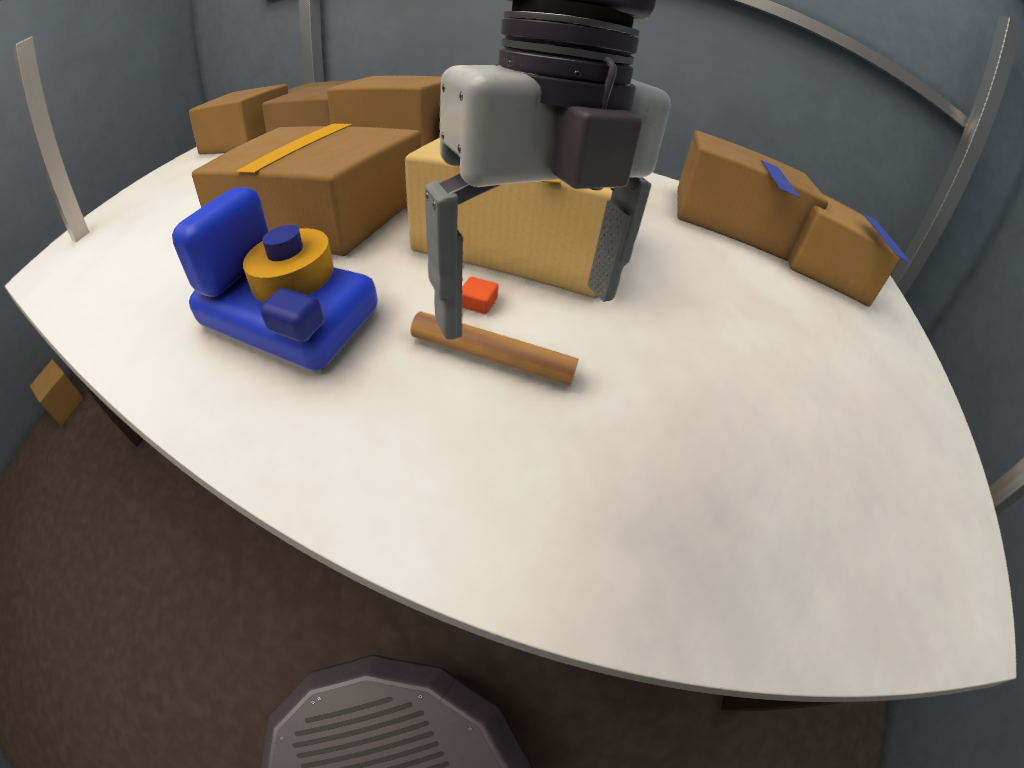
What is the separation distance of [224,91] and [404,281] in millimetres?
2048

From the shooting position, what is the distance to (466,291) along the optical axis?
1.581 ft

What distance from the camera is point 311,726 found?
520 millimetres

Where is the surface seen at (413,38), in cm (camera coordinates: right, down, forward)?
(-34.5, -121.1, 108.3)

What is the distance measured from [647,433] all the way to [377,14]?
163.4 centimetres

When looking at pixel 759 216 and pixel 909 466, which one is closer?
pixel 909 466

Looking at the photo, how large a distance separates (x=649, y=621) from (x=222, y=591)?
3.737 ft

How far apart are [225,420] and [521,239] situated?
40.3 cm

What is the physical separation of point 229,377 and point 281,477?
0.159 meters

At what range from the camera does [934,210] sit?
0.753 m

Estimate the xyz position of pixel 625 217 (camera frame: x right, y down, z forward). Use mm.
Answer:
(70, -102, 236)

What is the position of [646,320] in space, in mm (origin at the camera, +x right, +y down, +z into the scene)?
(173, -82, 515)

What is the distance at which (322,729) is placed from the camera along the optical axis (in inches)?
20.47

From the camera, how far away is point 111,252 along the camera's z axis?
1.893 ft

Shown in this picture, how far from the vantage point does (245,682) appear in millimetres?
711

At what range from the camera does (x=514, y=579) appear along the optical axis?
0.975 feet

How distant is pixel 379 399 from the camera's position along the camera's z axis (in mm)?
399

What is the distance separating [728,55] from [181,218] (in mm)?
1494

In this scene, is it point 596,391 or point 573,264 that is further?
point 573,264

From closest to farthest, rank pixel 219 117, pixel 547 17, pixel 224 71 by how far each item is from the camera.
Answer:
pixel 547 17
pixel 219 117
pixel 224 71

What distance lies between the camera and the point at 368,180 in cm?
53.3

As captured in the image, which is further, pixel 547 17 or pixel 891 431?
pixel 891 431

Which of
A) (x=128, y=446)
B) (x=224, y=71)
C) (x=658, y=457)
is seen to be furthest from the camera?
(x=224, y=71)
